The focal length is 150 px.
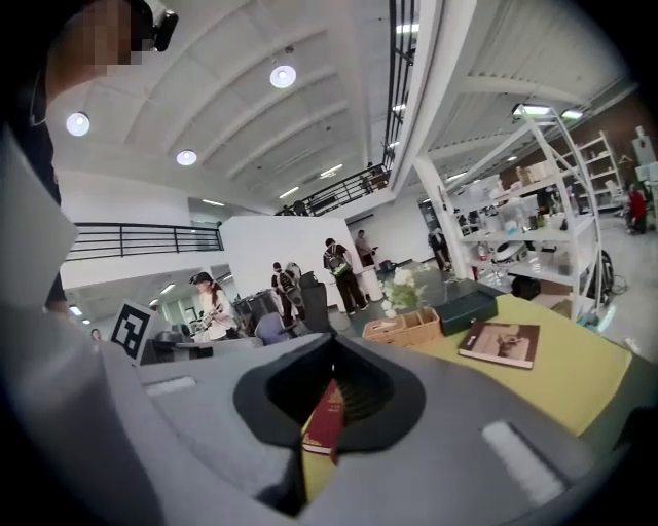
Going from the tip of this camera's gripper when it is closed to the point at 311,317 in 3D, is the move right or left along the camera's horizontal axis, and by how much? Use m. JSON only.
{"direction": "left", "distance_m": 0.239}

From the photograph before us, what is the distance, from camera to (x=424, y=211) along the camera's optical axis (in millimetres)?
5563

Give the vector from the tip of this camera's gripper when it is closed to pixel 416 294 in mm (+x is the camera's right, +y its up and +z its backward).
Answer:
(339, -90, -456)

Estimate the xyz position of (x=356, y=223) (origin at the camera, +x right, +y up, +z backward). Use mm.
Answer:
(906, 1358, -5910)

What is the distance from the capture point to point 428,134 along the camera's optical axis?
1644 millimetres

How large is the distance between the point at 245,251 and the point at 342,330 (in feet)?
11.572

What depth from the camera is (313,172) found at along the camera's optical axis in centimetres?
758.4

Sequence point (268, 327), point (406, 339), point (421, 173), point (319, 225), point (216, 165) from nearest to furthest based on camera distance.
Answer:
1. point (406, 339)
2. point (268, 327)
3. point (421, 173)
4. point (319, 225)
5. point (216, 165)

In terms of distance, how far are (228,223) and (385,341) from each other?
17.512 ft

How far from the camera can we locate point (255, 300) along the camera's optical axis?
350.8cm

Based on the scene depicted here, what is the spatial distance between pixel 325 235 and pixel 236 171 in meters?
5.084

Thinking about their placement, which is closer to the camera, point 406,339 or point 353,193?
point 406,339

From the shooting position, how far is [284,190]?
8.037 m

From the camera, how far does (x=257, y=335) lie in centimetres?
169.8

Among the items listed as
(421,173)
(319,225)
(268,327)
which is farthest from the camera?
(319,225)

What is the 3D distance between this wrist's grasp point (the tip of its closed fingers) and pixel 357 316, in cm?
296.2

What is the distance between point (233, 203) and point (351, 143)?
584.6 cm

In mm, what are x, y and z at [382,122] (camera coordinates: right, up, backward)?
(2117, 5749, -5171)

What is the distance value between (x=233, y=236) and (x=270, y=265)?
161.6 cm

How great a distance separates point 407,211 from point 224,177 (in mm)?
7628

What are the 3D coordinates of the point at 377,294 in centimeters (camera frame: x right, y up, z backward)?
(94.8, -76.2, -316.4)

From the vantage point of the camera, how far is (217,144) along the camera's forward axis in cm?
375.4

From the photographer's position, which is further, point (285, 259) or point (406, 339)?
point (285, 259)

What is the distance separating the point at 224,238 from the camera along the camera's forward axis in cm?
437.4

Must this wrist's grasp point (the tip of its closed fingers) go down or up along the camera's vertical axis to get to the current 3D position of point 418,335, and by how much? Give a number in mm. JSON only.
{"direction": "down", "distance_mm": 246}

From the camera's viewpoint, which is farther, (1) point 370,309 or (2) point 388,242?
(2) point 388,242

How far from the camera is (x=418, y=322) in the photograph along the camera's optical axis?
0.615 metres
